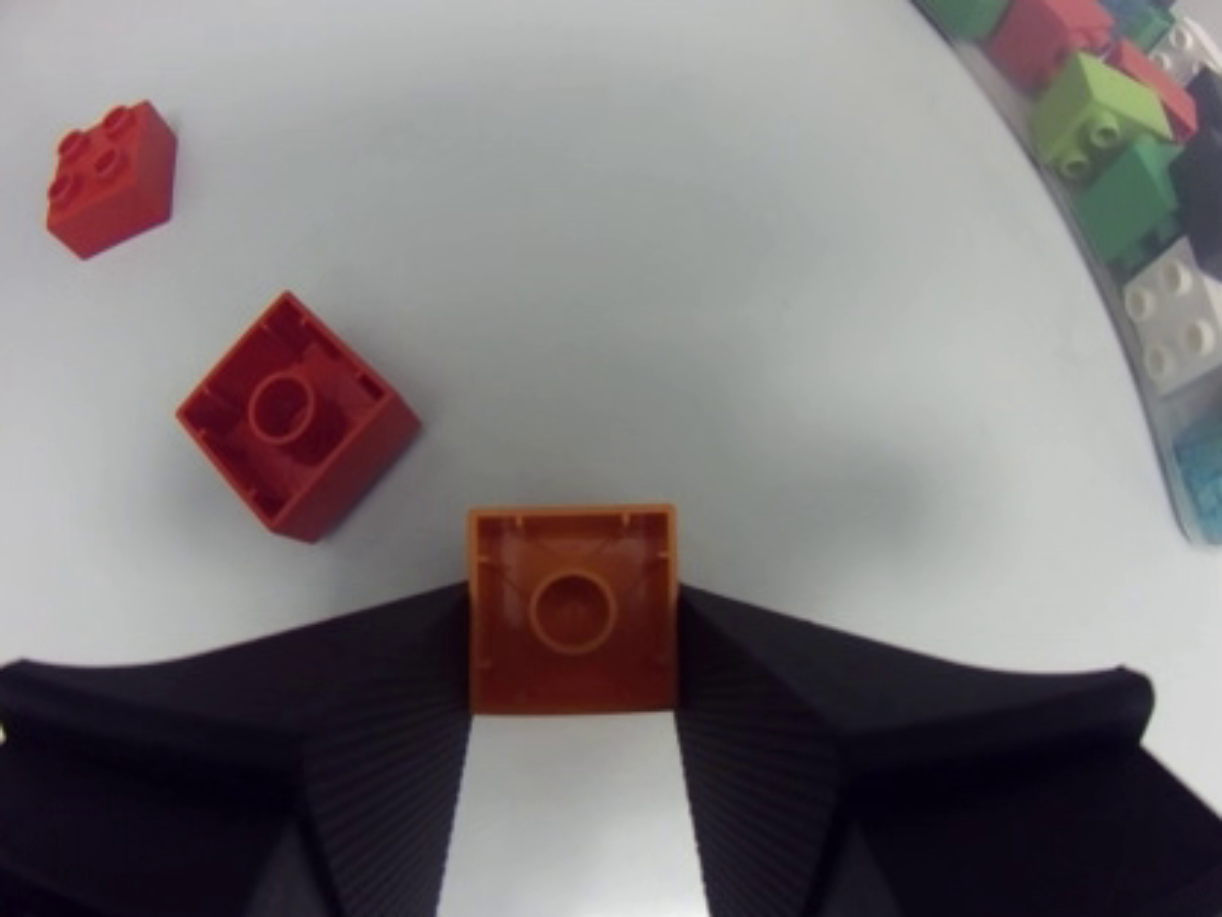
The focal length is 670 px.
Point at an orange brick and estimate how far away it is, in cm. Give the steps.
Pixel: (567, 563)
Endpoints: (572, 508), (572, 713)
Size in the image = 713 − 508 = 205 px
True size ≈ 3.0 cm
Distance from the camera = focal length × true size ÷ size in the image = 670 × 3.0 ÷ 205 = 9.8 cm
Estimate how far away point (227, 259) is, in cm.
13.9
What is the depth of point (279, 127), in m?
0.151
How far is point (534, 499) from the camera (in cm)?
12.4
